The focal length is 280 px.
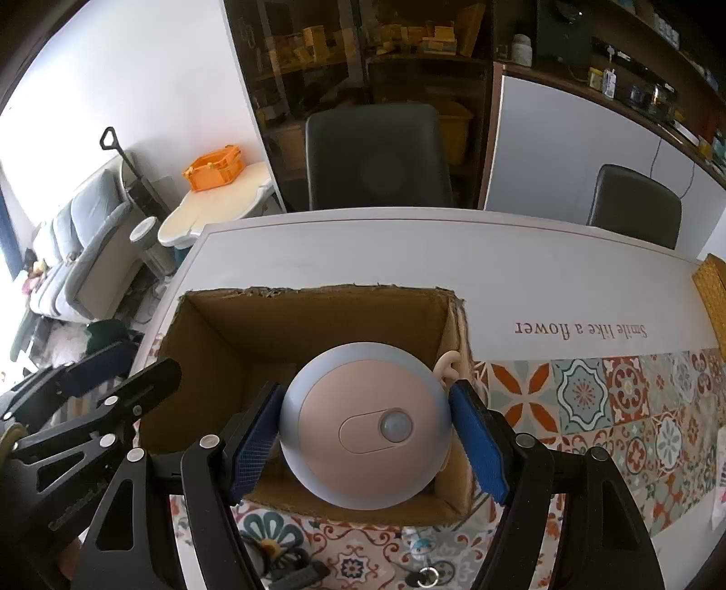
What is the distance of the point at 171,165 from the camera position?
1.250 m

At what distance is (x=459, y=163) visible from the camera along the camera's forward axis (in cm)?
95.9

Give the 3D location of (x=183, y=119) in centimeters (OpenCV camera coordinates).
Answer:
(-100.9, -106.2, 100.5)

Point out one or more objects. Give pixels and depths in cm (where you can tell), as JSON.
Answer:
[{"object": "round pink-and-grey sensor light", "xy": [365, 427], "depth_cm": 9.3}, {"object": "patterned table mat", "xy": [613, 400]}, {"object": "open cardboard box", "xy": [313, 313], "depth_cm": 21.6}]

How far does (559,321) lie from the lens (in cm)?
32.7

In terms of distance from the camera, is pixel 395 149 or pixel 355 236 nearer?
pixel 355 236

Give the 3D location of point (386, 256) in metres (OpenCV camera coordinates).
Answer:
(0.030, -0.086, 0.423)

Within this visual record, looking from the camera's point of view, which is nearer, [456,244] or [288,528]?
[288,528]

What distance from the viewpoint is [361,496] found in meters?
0.091

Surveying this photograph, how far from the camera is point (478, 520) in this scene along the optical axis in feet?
0.694

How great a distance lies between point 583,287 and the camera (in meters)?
0.353

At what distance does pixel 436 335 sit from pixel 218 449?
193 mm

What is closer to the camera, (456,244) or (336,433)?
(336,433)

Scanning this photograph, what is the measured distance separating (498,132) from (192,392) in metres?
0.969

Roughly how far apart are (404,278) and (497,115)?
707 millimetres

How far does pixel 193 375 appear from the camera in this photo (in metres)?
0.223

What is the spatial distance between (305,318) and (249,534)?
25.7cm

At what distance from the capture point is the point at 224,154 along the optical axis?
1.142m
